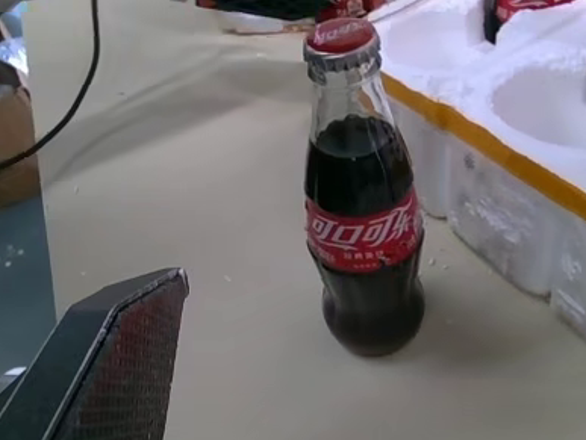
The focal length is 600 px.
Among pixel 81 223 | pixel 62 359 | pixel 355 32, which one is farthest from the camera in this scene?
pixel 81 223

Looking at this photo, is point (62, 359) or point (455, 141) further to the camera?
point (455, 141)

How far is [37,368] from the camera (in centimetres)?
6.7

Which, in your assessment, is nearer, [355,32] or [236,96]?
[355,32]

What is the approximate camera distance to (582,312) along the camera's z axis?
0.288 meters

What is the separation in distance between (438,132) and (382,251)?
0.279ft

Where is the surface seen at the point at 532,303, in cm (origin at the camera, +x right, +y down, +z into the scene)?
(13.4, 4.7, 33.0)

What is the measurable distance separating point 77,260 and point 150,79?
0.705 feet

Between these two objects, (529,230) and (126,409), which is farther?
(529,230)

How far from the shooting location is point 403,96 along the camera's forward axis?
0.323 metres

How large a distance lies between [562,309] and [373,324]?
0.324ft

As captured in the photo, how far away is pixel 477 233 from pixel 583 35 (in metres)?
0.120

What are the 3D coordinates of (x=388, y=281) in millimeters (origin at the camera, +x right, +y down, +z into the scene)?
(45, 29, 280)

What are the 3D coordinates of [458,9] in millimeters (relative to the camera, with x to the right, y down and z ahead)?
(102, -130, 374)

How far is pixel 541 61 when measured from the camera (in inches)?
12.63

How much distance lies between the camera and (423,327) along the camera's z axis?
333 mm

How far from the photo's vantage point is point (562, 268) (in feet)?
0.928

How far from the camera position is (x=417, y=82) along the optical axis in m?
0.316

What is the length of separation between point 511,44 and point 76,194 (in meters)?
0.324

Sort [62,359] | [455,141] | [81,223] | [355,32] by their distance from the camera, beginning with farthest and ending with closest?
[81,223], [455,141], [355,32], [62,359]

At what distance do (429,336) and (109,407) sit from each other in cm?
28.1

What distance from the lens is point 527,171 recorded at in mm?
266

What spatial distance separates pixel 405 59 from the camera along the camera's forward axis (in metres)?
0.355
